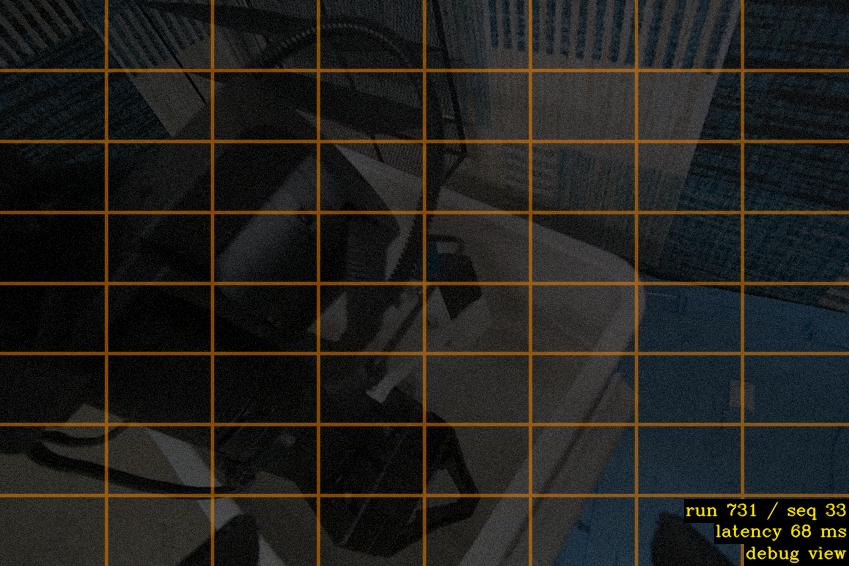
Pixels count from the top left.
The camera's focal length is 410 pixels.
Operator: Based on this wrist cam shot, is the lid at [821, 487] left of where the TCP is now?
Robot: no
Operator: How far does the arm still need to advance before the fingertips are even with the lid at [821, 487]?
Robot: 151 mm
